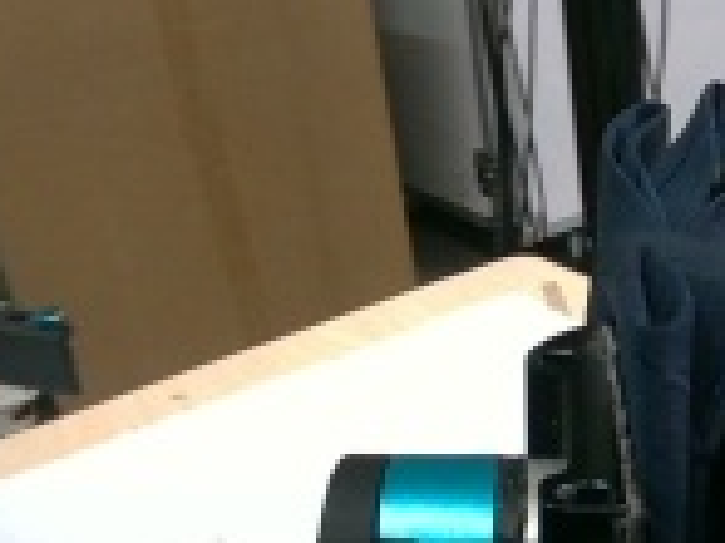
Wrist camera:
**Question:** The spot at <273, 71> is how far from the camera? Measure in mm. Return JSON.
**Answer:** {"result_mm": 2089}

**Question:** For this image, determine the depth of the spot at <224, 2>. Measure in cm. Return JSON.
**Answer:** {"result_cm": 202.1}

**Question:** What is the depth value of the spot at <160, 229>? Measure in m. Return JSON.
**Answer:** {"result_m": 2.100}

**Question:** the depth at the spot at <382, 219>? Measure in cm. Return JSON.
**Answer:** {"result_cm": 225.4}

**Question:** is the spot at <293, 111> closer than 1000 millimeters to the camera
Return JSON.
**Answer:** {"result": false}

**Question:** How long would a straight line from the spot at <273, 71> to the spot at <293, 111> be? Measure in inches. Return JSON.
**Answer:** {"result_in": 3.2}

